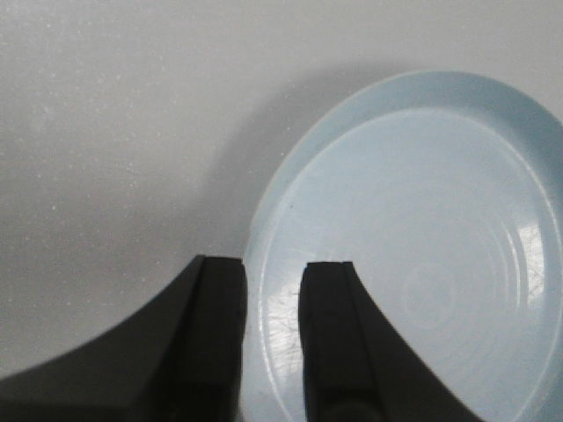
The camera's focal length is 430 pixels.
In this photo, of pixel (325,289) and pixel (546,275), the one closer to the camera is pixel (325,289).
In this image, the depth of pixel (207,258) is roughly 0.11 meters.
The z-distance from the camera to pixel (327,50) is 0.18 meters.
Of the two, pixel (427,287) and pixel (243,86), the one nearest the camera is pixel (243,86).
In this image, the depth of pixel (72,317) is roughly 0.15 meters.
